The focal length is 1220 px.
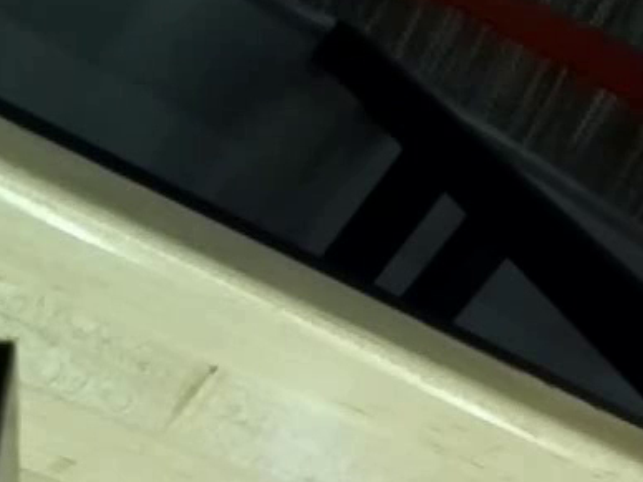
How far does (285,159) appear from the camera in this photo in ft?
4.61

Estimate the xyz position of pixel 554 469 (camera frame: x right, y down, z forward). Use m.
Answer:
(0.075, 0.076, 0.417)

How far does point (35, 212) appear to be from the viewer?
301 mm

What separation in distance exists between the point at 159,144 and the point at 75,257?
1034 millimetres

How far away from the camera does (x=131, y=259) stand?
31.7cm

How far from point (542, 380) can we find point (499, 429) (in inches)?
1.32

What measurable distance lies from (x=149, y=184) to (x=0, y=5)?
914mm

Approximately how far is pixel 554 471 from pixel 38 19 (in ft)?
3.02

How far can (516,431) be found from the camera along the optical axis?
1.318 ft

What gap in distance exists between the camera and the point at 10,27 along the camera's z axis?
1201mm

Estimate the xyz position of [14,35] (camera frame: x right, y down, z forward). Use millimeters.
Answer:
(-312, -210, 1206)

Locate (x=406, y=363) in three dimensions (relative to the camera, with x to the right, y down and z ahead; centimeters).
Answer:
(2.4, 3.7, 37.2)

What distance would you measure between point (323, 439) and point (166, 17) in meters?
0.95

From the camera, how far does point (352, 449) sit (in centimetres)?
38.1

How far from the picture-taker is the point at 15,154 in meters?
0.30

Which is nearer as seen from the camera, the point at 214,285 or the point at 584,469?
the point at 214,285

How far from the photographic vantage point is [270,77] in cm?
135.0

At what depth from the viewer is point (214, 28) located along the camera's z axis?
1.30 metres

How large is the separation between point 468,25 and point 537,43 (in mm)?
253
